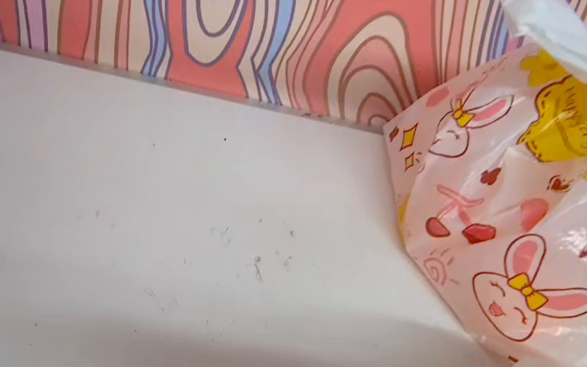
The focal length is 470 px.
distance camera to the spot at (96, 301) ... 12.4 inches
Euclidean the spot at (483, 229)–the spot at (184, 84) ... 13.7 inches
nearest to cam (the spot at (483, 229)|the spot at (184, 84)) ... the spot at (483, 229)
the spot at (235, 128)–the spot at (96, 301) distance ... 9.2 inches
